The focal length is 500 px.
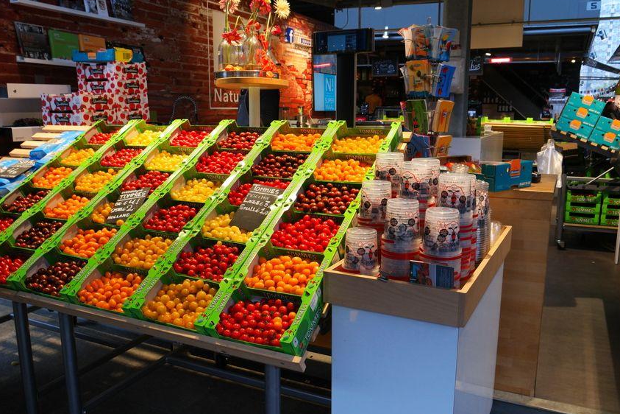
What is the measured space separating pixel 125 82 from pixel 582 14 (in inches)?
408

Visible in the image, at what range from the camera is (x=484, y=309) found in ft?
6.70

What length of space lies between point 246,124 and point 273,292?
4.43 m

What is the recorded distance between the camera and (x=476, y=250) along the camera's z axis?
1935 mm

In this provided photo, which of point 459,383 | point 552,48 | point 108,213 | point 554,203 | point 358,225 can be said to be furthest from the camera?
point 552,48

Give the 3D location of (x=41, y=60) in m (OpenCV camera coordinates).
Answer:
(-2.85, -1.56, 5.41)

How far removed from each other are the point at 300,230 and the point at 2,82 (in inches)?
174

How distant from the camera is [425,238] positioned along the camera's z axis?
163cm

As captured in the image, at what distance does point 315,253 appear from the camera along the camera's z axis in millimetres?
2183

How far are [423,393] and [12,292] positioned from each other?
6.83 feet

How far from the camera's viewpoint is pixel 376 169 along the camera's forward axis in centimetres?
213

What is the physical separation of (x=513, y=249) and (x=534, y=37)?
1357 centimetres

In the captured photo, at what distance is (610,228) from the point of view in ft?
18.7

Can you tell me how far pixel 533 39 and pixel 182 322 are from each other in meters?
15.6

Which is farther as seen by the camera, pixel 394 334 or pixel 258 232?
pixel 258 232

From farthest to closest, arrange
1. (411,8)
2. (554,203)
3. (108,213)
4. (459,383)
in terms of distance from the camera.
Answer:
(411,8), (554,203), (108,213), (459,383)

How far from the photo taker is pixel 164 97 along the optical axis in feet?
23.5

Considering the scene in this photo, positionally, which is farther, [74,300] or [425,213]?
[74,300]

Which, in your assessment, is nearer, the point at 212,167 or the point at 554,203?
the point at 212,167

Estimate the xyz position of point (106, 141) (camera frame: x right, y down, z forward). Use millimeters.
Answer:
(-1475, -477, 3675)

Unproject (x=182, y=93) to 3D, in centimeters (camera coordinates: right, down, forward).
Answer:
(-187, -166, 742)

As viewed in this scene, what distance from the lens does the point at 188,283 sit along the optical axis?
7.46 ft

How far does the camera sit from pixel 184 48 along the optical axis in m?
7.42
